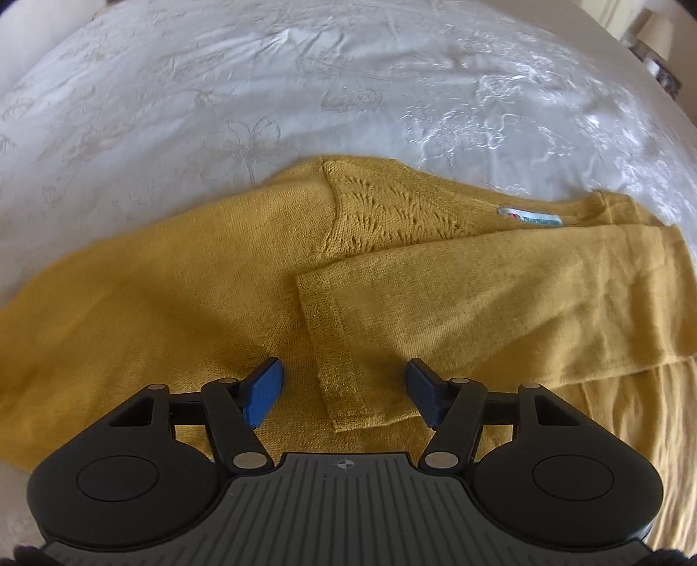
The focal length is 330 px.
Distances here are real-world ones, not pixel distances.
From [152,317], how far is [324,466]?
127mm

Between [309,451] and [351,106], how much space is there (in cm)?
23.9

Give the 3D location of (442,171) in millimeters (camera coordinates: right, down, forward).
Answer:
(67, -83, 207)

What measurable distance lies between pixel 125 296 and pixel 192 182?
86mm

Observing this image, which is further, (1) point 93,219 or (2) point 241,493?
(1) point 93,219

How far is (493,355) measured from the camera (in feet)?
0.51

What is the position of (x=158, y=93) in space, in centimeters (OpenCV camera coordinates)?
(-18.2, -19.2, 23.3)

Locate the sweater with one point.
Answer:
(183,296)

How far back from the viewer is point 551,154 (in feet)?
0.76

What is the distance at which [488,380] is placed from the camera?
0.490 ft

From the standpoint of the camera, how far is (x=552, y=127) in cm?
25.4

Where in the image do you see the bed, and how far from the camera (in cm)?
(304, 73), 24.7 cm

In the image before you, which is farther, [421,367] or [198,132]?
[198,132]

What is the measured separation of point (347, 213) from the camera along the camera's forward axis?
17.4cm

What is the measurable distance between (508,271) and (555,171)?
0.442 feet

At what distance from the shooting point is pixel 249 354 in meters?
0.15

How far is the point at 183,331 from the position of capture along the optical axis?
0.14 m

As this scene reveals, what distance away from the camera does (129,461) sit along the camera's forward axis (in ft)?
0.17

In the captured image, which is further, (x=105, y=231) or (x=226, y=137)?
(x=226, y=137)

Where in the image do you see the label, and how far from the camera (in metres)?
[529,216], 0.196 metres
